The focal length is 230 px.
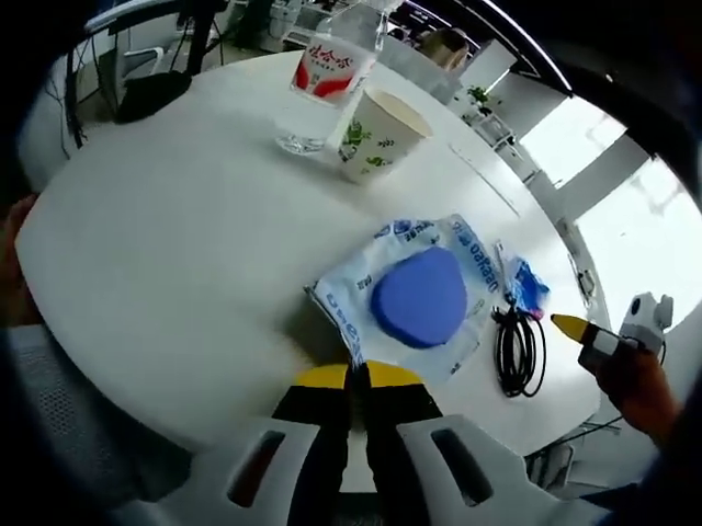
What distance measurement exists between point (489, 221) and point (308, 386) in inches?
15.47

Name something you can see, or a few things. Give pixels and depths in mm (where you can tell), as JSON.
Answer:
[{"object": "white round counter", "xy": [165, 252], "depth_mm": 106}, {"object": "red label", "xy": [329, 66], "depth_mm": 121}, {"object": "coiled black cable", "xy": [519, 351]}]

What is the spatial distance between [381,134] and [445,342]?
0.554 feet

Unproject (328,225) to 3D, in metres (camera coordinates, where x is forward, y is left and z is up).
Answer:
(0.178, 0.023, 0.028)

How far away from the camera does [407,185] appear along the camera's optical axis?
0.264 m

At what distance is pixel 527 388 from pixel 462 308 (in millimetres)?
204

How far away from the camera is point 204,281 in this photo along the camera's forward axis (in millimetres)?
114

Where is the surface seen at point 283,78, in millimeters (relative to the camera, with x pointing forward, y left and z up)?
(268, 117, 290)

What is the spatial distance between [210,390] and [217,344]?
1.05 inches

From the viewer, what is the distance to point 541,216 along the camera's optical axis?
85.0 cm

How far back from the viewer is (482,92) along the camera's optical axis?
2470 millimetres

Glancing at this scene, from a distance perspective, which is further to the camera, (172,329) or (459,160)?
(459,160)

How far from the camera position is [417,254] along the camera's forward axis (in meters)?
0.185

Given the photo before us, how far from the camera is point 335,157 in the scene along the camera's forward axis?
0.222 m

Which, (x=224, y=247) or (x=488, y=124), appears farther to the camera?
(x=488, y=124)

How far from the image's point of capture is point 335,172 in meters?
0.210

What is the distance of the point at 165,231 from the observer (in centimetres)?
11.0
